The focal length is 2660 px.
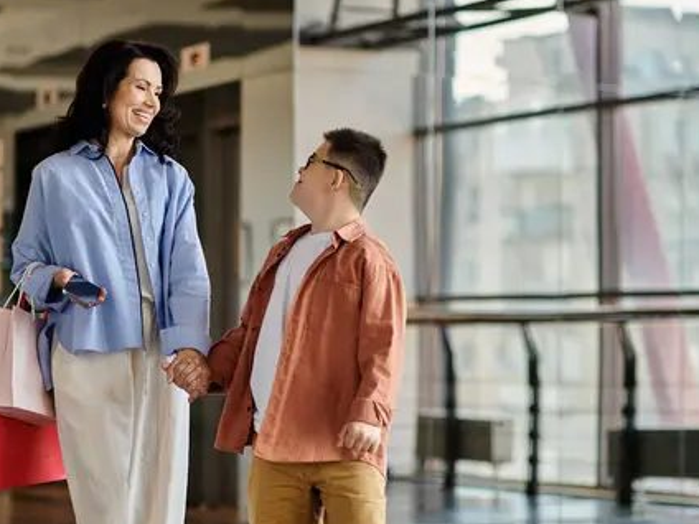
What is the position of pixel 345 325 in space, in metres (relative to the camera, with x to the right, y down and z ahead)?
(-0.01, 0.13, 5.49)

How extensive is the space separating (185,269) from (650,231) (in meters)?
6.40

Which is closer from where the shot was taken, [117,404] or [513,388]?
[117,404]

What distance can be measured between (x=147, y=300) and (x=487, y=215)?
543cm

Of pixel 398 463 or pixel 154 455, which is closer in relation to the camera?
pixel 154 455

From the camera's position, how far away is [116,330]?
566cm

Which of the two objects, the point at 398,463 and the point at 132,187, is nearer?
the point at 132,187

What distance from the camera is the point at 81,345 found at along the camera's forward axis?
562cm

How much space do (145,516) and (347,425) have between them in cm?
70

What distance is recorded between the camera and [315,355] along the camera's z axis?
548 centimetres

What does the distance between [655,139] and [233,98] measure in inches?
86.3

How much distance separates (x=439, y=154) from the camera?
10837 mm

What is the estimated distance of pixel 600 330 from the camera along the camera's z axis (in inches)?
467

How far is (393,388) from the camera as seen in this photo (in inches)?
212

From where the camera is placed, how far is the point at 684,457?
1229cm

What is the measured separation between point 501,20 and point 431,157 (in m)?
0.66

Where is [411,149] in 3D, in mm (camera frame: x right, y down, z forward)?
(250, -456, 10750)

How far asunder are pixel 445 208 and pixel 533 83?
73 cm

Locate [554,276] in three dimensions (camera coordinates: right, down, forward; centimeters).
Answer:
(88, 6, 1145)

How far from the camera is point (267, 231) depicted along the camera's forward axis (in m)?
11.1

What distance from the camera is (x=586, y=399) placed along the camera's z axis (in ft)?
39.0
